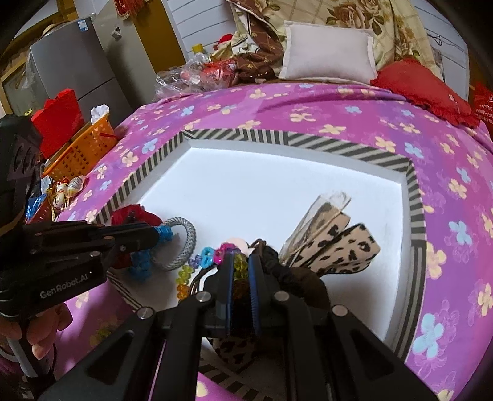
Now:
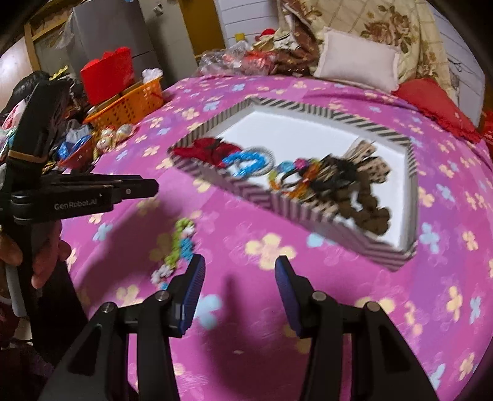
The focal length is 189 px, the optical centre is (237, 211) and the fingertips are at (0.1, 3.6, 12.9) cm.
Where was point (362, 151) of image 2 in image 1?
[324, 228]
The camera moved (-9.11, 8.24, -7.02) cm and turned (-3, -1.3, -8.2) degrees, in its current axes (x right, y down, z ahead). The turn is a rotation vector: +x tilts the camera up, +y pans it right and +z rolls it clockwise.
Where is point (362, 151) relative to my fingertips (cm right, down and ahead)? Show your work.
In image 1: (324, 228)
Lens distortion: too large to triangulate
Estimated depth ≈ 18.0 cm
Right of the camera ≈ 14.8 cm
Down from the camera ≈ -7.1 cm
Offset = (right, down, depth) - fingertips = (14.8, -7.1, 18.0) - (0.1, 3.6, 12.9) = (14.7, -10.7, 5.1) cm
If I closed now, would that point be between the fingertips? no
